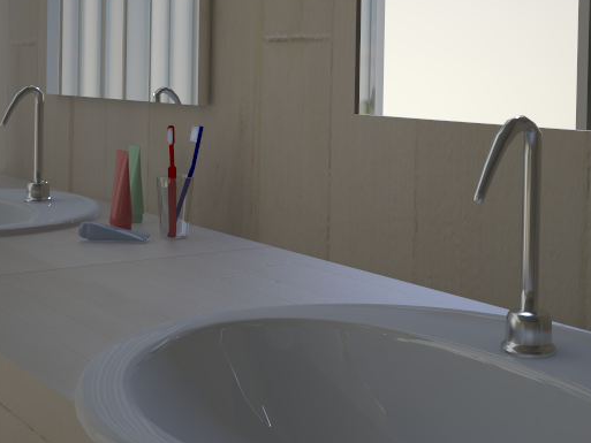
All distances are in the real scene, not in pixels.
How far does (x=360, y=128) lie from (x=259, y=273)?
0.76 ft

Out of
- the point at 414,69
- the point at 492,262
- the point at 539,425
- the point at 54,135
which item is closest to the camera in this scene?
the point at 539,425

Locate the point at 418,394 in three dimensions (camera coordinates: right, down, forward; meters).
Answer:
(0.12, 0.16, 1.00)

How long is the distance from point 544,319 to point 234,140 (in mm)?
791

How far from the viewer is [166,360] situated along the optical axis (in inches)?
38.2

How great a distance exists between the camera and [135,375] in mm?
894

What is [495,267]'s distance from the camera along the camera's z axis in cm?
118

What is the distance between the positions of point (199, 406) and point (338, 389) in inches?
5.7

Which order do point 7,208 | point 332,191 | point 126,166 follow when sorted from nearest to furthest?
point 332,191 → point 126,166 → point 7,208

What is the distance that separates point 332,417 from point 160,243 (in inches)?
23.5

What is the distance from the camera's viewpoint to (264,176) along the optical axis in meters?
1.56

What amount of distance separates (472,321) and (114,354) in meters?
0.36

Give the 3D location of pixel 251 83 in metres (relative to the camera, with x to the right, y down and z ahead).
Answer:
(-0.07, -0.21, 1.57)

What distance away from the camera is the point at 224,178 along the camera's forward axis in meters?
1.65

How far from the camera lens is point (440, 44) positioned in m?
1.22

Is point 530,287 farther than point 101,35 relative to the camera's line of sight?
No

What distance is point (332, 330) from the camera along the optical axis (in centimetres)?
106

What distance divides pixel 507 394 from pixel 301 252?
604 mm

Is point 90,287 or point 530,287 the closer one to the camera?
point 530,287

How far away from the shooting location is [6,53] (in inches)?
96.3

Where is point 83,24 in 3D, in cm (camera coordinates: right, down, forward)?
(-42, -39, 201)

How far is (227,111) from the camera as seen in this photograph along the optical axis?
5.36 feet

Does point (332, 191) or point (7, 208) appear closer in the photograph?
point (332, 191)
